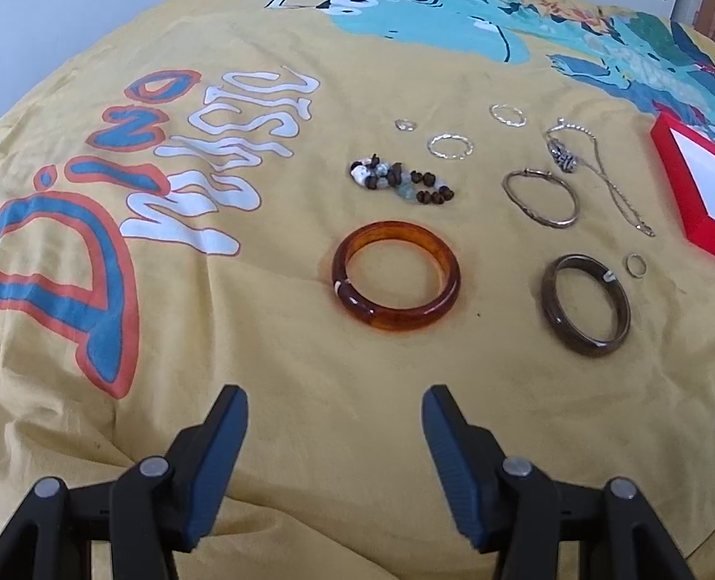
Okay, the yellow bedspread at (278, 371) versus the spot at pixel (481, 76): which one's closer to the camera? The yellow bedspread at (278, 371)
How far is the spot at pixel (365, 172) from where the picture was taken? No need to be exact. Around 277 mm
Estimate the distance from the camera to the spot at pixel (600, 430). No need to be exact. Around 177 mm
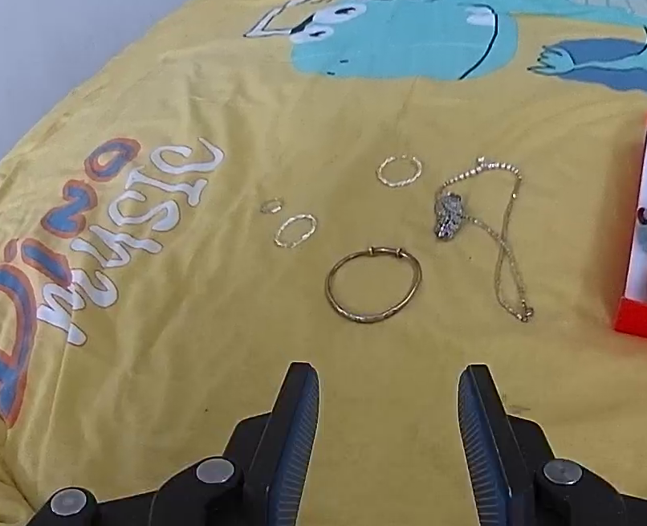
Okay, the spot at pixel (376, 146) versus the yellow bedspread at (217, 387): which one's closer to the camera? The yellow bedspread at (217, 387)
How far is the sparkly pendant at (449, 214) from where the picture was taken? No need to be exact. Around 384 mm
Estimate the distance from the camera to the spot at pixel (197, 40). No need to be exact. Around 849 mm
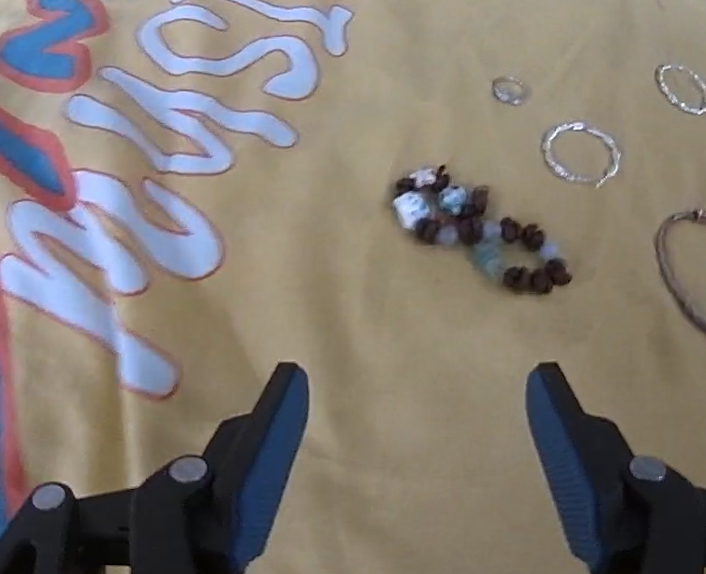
Okay, the printed lettering at (212, 64) versus the spot at pixel (514, 364): which one's closer to the camera? The spot at pixel (514, 364)
How far is the spot at pixel (182, 217) from where the picture was taken? No need to be exact. Around 189 mm
Estimate the distance from the camera to the spot at pixel (96, 205). No need to be exact. Around 185 mm
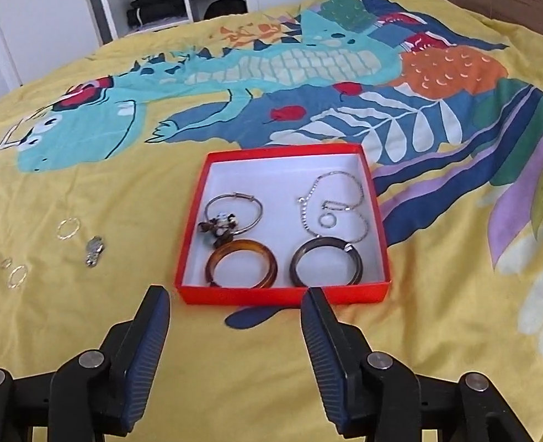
Okay, the red box at (283, 293) versus the watch at (94, 250): which one's closer to the camera? The red box
How far is the spot at pixel (485, 354) from where the picture was taken? No need to be exact. Around 248 mm
Estimate the distance from the camera to the spot at pixel (424, 128). No need to be exact. Around 484 mm
